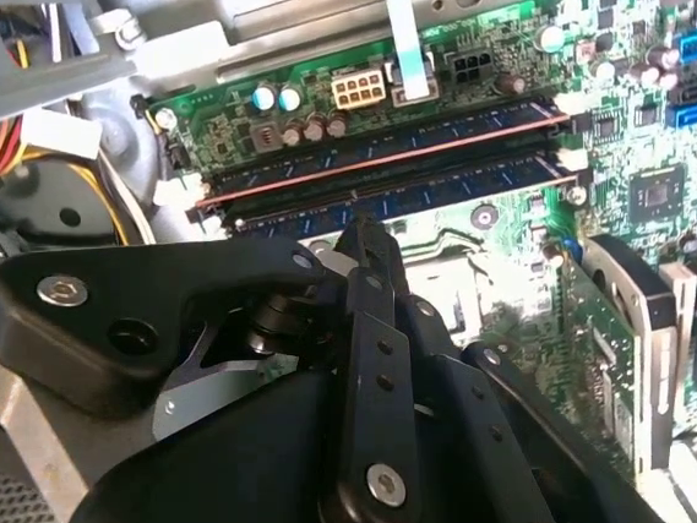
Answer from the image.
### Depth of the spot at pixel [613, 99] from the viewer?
7.3 in.

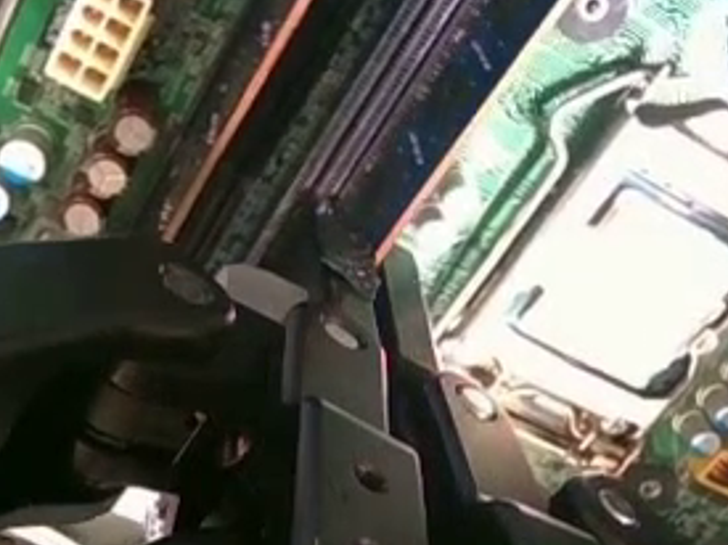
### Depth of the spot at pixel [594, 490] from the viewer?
4.8 in.

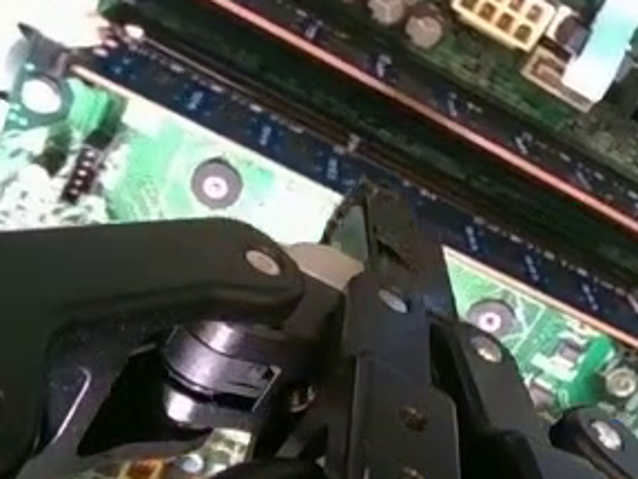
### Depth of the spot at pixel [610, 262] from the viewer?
8.1 in.

